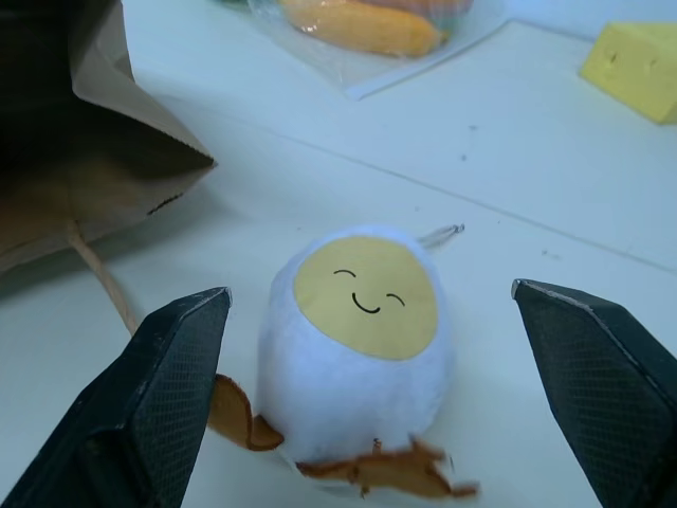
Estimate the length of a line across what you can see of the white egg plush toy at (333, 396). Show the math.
Physical size ≈ 7.5 cm
Opposite edges: (309, 246), (347, 483)
Size in the image = √((347 - 309)² + (483 - 246)²) = 240 px
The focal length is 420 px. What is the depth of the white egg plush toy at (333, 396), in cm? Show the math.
Distance = focal length · physical size / size in the image = 420 · 7.5 / 240 = 13.1 cm
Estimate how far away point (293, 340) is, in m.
0.119
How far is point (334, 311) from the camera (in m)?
0.124
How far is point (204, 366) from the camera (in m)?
0.085
